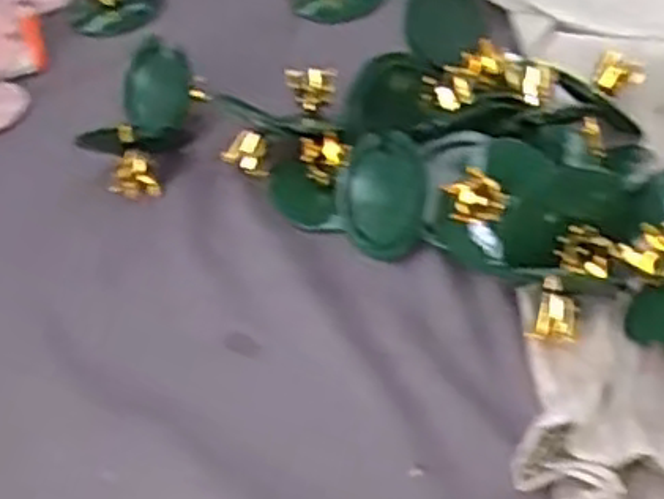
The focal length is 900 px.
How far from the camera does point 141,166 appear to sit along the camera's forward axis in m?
0.61

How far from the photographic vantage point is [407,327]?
1.691 ft

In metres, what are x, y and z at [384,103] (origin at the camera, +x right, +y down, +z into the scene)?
(0.034, -0.095, 0.587)

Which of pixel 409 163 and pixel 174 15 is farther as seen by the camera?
pixel 174 15

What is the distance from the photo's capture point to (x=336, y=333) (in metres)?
0.52

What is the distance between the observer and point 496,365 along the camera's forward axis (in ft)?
1.60

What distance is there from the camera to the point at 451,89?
1.930ft

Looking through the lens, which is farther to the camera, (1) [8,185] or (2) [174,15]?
(2) [174,15]

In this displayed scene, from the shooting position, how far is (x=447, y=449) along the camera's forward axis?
455 mm

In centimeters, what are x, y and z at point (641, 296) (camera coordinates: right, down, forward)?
(17.2, 2.6, 48.9)

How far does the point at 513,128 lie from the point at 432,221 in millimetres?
80

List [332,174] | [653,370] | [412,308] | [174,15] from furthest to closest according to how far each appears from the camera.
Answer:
[174,15] > [332,174] > [412,308] > [653,370]

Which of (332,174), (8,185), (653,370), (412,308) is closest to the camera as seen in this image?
(653,370)

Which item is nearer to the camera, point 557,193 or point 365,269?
point 557,193

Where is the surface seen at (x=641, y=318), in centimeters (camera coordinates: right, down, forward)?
(16.8, 3.7, 47.6)

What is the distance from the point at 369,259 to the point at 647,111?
0.727 feet

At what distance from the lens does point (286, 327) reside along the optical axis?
1.722 ft

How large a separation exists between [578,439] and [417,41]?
1.162 feet

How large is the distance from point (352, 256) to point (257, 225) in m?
0.07

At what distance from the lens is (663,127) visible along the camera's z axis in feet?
1.97

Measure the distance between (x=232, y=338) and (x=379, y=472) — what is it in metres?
0.12

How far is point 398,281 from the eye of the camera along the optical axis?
0.54 m

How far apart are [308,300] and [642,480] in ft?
0.72
